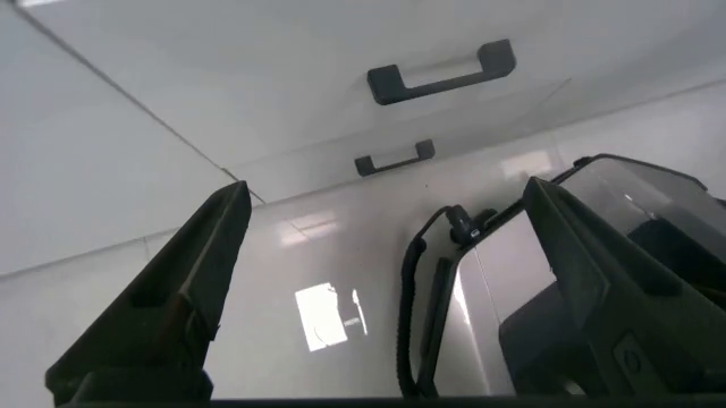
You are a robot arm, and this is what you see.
The distance between the lens and the glossy floor located at (329, 317) is 0.64 m.
From where the picture was taken, pixel (598, 322) is about 0.09 m away.
Pixel (327, 348) appears at a camera distance of 0.63 m.
Between pixel (146, 168) and pixel (301, 185), the lens is nearest to pixel (146, 168).
Of the pair pixel (143, 17) and pixel (479, 312), the one farther out is pixel (479, 312).
Pixel (490, 127) appears at a camera distance of 0.52 m.
